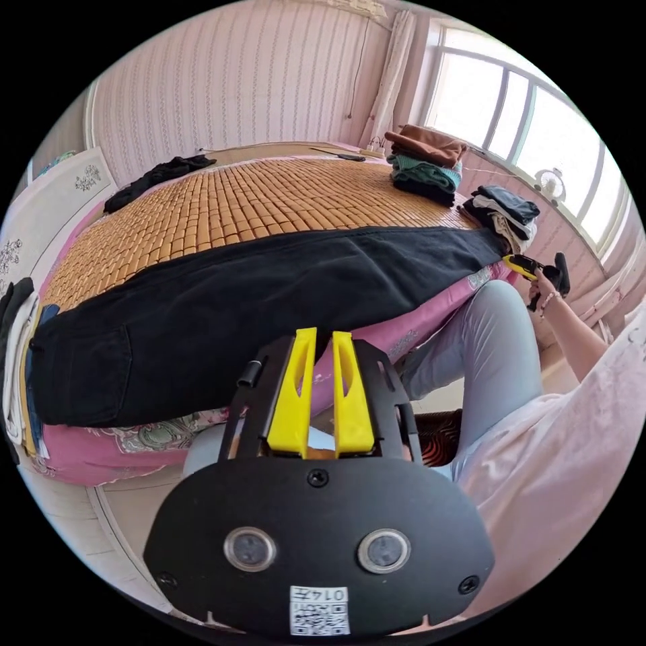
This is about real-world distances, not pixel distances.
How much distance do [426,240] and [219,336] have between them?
0.48m

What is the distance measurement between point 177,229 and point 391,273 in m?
0.52

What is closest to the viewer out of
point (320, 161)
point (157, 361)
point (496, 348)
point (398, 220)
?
point (157, 361)

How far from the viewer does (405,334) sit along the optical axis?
33.2 cm

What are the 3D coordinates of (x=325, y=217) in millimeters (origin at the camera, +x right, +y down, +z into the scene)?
(-3, -287, 434)

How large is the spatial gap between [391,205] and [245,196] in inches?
19.16

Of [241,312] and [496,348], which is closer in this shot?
[241,312]

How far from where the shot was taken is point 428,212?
572mm

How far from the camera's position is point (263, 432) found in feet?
0.20

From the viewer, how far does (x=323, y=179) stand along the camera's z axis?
64.5 centimetres

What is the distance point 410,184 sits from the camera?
0.67 metres

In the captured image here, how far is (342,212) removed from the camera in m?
0.46

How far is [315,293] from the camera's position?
26.4 cm

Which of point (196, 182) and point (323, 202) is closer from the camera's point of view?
point (323, 202)

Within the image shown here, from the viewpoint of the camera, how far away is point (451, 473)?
0.29 meters

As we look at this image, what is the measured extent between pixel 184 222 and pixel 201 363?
1.470ft

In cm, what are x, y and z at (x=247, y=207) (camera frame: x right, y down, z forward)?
(-21.8, -33.9, 43.6)

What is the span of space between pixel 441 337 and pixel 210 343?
0.69 m

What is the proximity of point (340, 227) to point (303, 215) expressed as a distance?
10.4 cm

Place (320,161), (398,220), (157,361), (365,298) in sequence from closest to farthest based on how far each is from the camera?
(157,361) → (365,298) → (398,220) → (320,161)

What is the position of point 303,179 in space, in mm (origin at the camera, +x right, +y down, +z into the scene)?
(-93, -610, 624)

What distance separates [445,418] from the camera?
521mm

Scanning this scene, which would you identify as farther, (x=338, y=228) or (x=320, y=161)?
(x=320, y=161)
